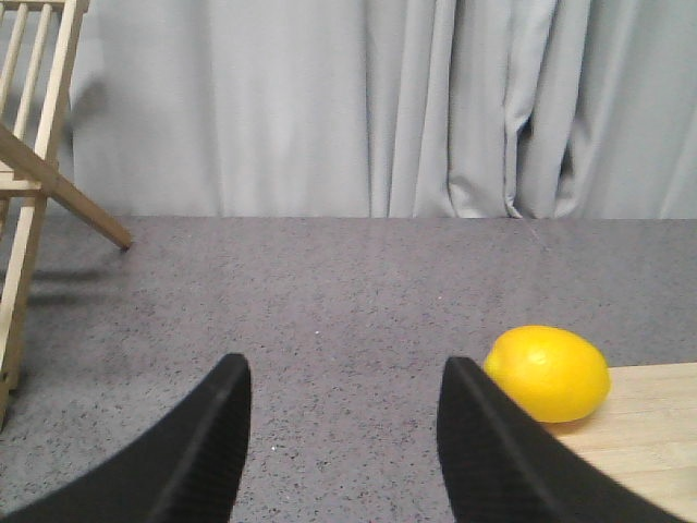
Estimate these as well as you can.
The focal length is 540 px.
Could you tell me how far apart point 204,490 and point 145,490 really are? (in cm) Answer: ~1.5 cm.
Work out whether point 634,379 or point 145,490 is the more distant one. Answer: Point 634,379.
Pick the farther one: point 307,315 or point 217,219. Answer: Point 217,219.
